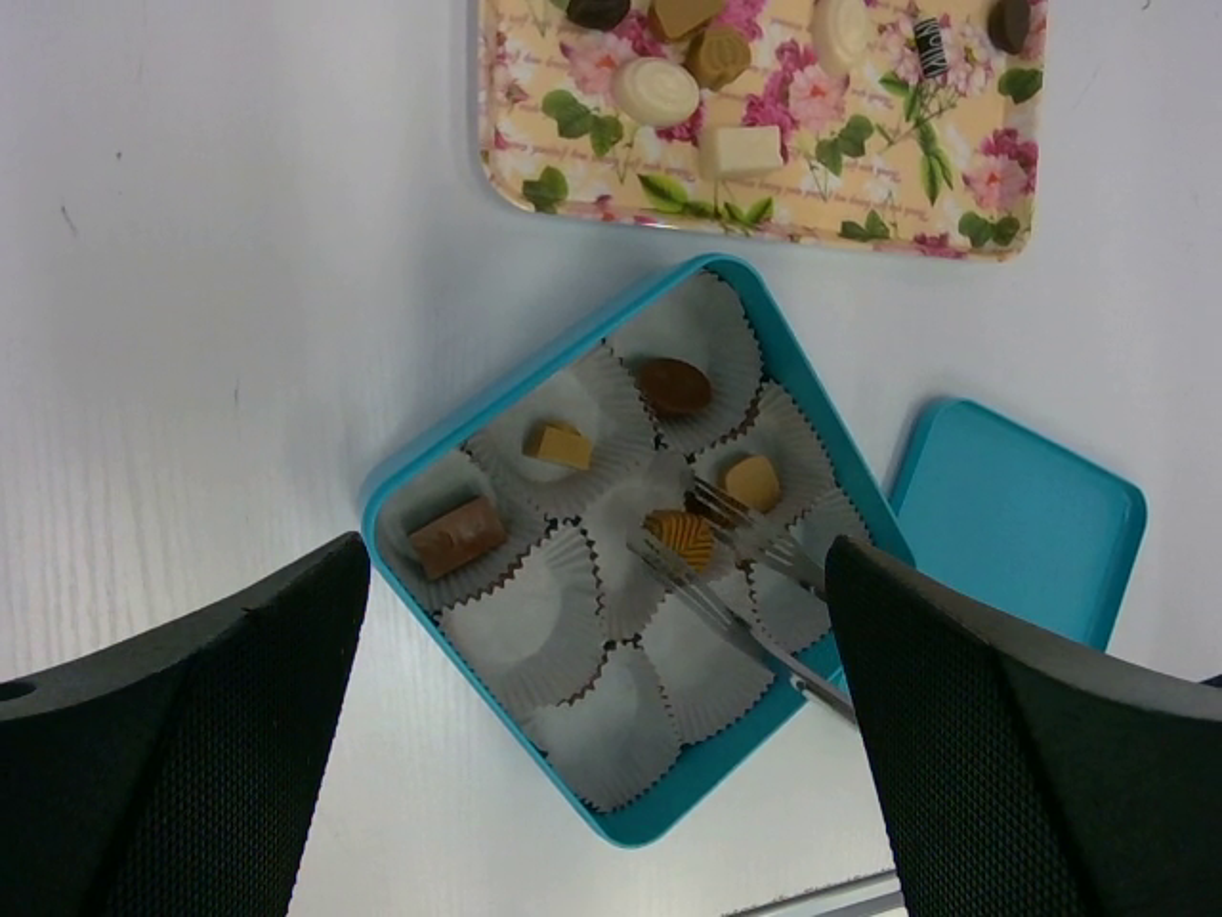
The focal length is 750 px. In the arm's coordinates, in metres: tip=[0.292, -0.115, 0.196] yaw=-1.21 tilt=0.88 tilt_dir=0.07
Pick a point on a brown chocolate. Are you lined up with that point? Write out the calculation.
Brown chocolate: pixel (455, 539)
Going straight down, the gripper lands at: (458, 488)
Gap right in the picture ≈ -0.003 m
Gap up in the picture ≈ -0.020 m
Picture right, in the arm's axes = (cos(yaw), sin(yaw)) = (cos(-1.21), sin(-1.21)) = (0.353, -0.936)
Picture up, in the arm's axes = (-sin(yaw), cos(yaw)) = (0.936, 0.353)
Move = gap right * picture right + gap up * picture up = -0.003 * (0.353, -0.936) + (-0.020) * (0.936, 0.353) = (-0.020, -0.004) m
New position = tip + move = (0.292, -0.115) + (-0.020, -0.004) = (0.272, -0.119) m
Distance to move = sqrt((-0.020)^2 + (-0.004)^2) = 0.02040 m
Lined up (within 0.02 m)? 0.02040 >= 0.02, so no
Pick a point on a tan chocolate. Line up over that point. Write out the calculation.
Tan chocolate: pixel (558, 444)
Going straight down, the gripper lands at: (458, 488)
Gap right in the picture ≈ 0.038 m
Gap up in the picture ≈ 0.019 m
Picture right, in the arm's axes = (cos(yaw), sin(yaw)) = (cos(-1.21), sin(-1.21)) = (0.353, -0.936)
Picture up, in the arm's axes = (-sin(yaw), cos(yaw)) = (0.936, 0.353)
Move = gap right * picture right + gap up * picture up = 0.038 * (0.353, -0.936) + 0.019 * (0.936, 0.353) = (0.031, -0.029) m
New position = tip + move = (0.292, -0.115) + (0.031, -0.029) = (0.323, -0.144) m
Distance to move = sqrt(0.031^2 + (-0.029)^2) = 0.042 m
Lined up before the move (within 0.02 m)? 0.042 >= 0.02, so no
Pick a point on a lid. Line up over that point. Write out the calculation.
Lid: pixel (1012, 520)
Going straight down, the gripper lands at: (458, 488)
Gap right in the picture ≈ 0.317 m
Gap up in the picture ≈ -0.027 m
Picture right, in the arm's axes = (cos(yaw), sin(yaw)) = (cos(-1.21), sin(-1.21)) = (0.353, -0.936)
Picture up, in the arm's axes = (-sin(yaw), cos(yaw)) = (0.936, 0.353)
Move = gap right * picture right + gap up * picture up = 0.317 * (0.353, -0.936) + (-0.027) * (0.936, 0.353) = (0.087, -0.306) m
New position = tip + move = (0.292, -0.115) + (0.087, -0.306) = (0.379, -0.421) m
Distance to move = sqrt(0.087^2 + (-0.306)^2) = 0.318 m
Lined up before the move (within 0.02 m)? 0.318 >= 0.02, so no
